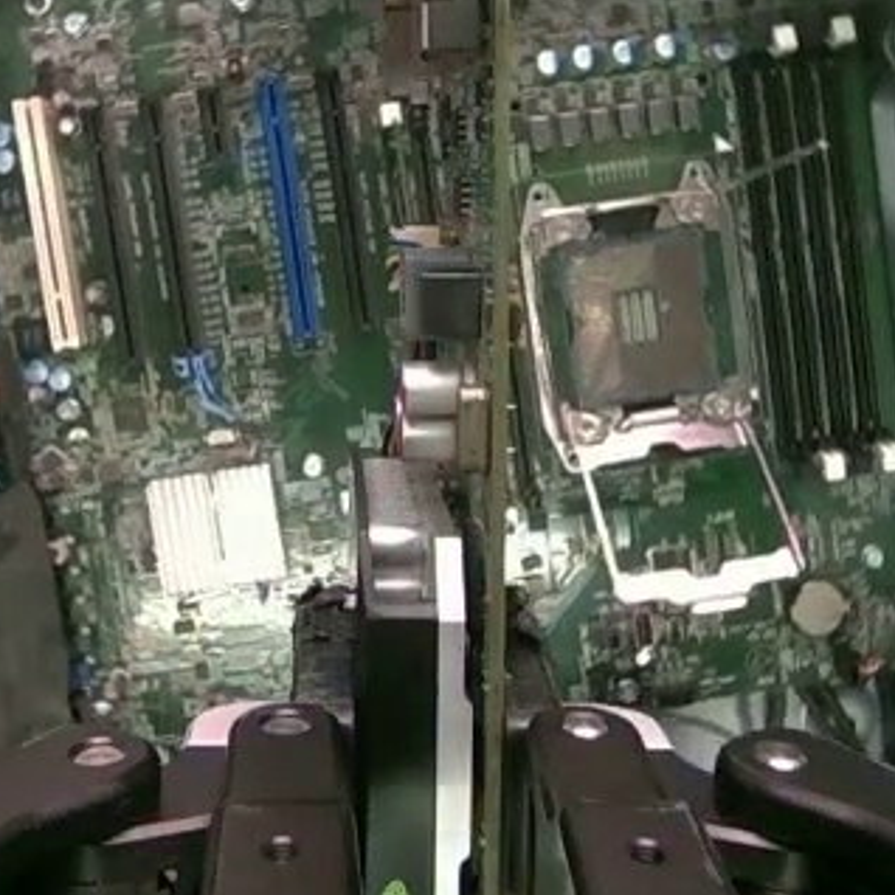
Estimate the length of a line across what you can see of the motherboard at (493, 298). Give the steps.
Physical span ≈ 31.0 cm
Opposite edges: (0, 386), (876, 231)
Span in pixels = √((876 - 0)² + (386 - 231)²) = 890 px
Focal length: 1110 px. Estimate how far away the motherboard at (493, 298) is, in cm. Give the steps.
Distance = focal length × physical span / span in pixels = 1110 × 31.0 / 890 = 38.7 cm
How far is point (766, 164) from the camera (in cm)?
38.5
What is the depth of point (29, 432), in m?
0.388
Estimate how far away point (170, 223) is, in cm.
38.6
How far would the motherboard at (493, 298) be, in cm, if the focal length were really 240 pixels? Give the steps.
Distance = focal length × physical span / span in pixels = 240 × 31.0 / 890 = 8.4 cm
